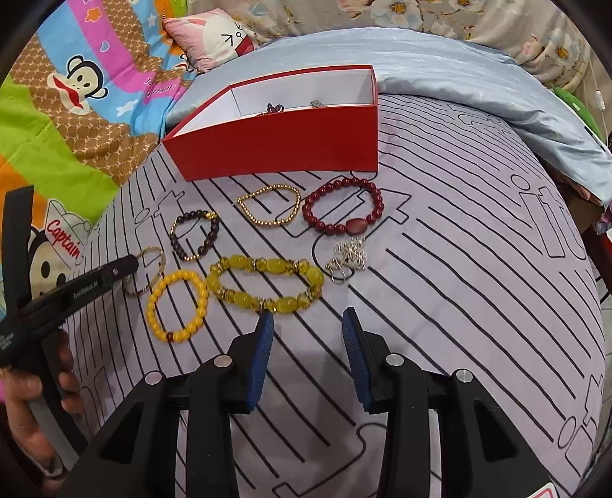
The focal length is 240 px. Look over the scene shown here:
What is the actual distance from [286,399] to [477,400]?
10.3cm

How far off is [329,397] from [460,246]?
0.442ft

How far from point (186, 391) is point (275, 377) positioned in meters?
0.07

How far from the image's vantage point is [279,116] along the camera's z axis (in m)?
0.17

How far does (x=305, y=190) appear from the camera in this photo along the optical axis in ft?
0.67

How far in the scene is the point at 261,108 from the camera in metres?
0.33

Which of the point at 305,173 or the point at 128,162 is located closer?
the point at 305,173

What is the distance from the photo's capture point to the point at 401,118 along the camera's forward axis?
0.25 metres

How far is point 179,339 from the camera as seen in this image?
0.486ft

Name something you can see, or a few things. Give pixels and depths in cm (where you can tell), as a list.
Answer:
- dark bead bracelet (195, 238)
- red bead bracelet (342, 207)
- thin gold bead bracelet (267, 204)
- red box (279, 153): 20.5 cm

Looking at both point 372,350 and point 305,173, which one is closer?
point 372,350

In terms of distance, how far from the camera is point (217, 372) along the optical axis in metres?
0.07

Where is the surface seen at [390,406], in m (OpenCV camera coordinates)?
(0.026, 0.047, 0.061)

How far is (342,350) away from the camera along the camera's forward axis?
0.13m

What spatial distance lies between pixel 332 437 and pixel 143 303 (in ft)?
0.61

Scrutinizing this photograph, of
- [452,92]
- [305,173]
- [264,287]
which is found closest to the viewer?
[264,287]

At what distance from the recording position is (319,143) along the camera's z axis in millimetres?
188

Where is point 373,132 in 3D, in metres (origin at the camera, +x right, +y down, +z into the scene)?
(0.054, -0.101, 0.167)
